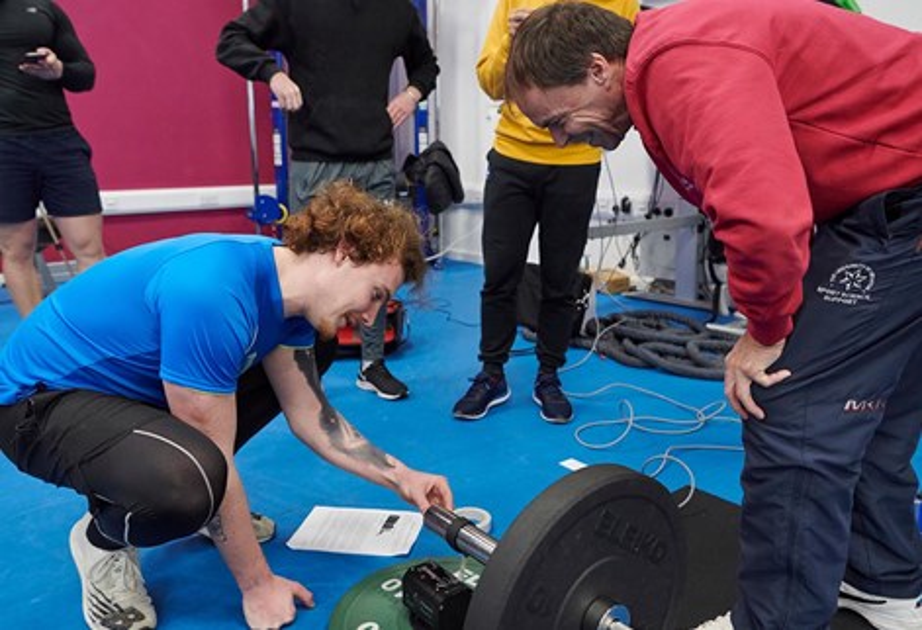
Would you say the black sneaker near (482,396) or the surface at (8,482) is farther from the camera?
The black sneaker near (482,396).

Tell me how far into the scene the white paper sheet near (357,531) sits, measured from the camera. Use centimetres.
Roughly 304.5 centimetres.

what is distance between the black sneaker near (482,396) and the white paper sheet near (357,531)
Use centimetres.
Roughly 92.5 centimetres.

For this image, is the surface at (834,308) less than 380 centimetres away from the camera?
Yes.

